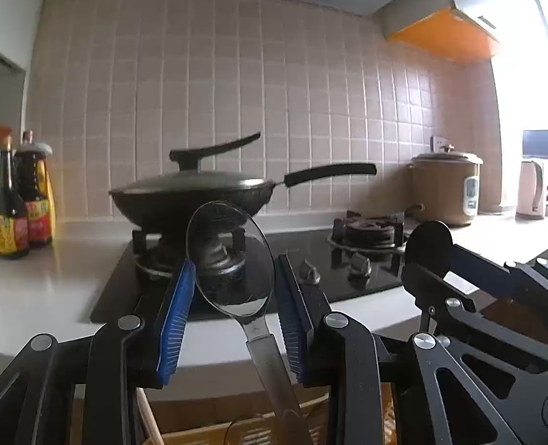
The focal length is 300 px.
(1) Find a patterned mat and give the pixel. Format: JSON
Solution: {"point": null}
